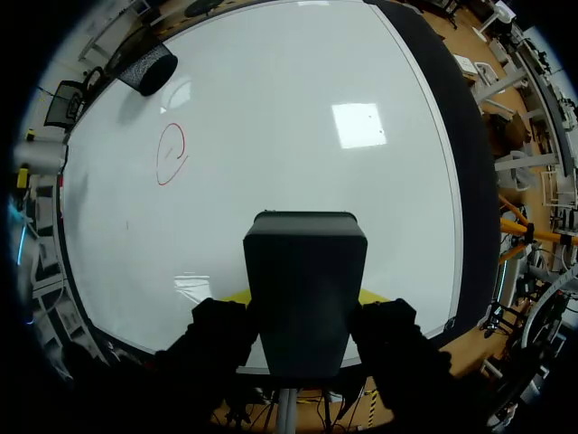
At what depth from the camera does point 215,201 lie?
18.5cm

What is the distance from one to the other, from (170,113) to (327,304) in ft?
0.896

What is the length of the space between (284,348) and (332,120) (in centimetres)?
19.8

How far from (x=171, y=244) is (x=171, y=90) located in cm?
21.3

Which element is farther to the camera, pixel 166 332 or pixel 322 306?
pixel 166 332

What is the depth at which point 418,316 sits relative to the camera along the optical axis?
18.8 centimetres

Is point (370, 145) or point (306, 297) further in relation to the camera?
point (370, 145)

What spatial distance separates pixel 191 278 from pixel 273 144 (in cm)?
17.9

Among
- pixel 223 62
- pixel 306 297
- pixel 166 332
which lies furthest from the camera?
pixel 166 332

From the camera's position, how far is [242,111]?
0.178 metres

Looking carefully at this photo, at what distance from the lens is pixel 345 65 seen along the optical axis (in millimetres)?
171

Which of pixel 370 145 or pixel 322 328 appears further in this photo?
pixel 370 145

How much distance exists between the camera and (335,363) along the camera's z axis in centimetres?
9.1

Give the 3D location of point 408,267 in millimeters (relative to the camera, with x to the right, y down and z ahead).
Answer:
(122, 56, 184)

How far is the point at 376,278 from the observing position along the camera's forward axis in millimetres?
186

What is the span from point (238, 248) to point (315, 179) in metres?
0.104

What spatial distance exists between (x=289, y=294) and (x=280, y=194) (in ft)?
0.391

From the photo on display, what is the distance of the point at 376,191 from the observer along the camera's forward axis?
180mm

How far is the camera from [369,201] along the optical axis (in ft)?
0.593

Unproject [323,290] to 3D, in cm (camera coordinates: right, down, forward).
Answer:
(1.0, 3.2, 7.7)

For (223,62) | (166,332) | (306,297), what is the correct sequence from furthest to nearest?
(166,332)
(223,62)
(306,297)

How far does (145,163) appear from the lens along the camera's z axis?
18.4 centimetres

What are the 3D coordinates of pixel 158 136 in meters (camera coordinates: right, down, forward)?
(-0.186, -0.105, 0.181)
